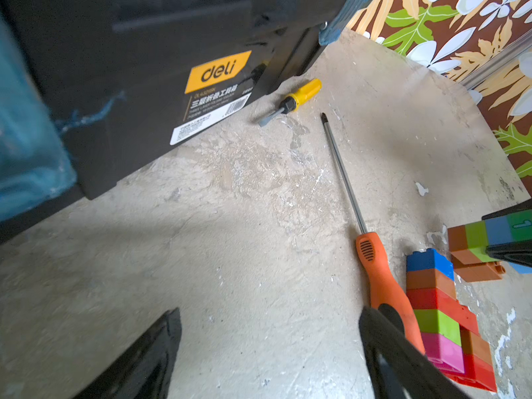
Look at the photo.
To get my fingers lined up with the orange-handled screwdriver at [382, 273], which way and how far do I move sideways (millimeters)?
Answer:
Roughly 99 millimeters to the right for the orange-handled screwdriver at [382, 273].
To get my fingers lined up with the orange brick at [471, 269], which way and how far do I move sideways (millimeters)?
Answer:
Roughly 250 millimeters to the right for the orange brick at [471, 269].
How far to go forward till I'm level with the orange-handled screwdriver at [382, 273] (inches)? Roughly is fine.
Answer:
Estimated 4 inches.
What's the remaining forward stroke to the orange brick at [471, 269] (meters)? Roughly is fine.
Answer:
0.15 meters from the fingertips.
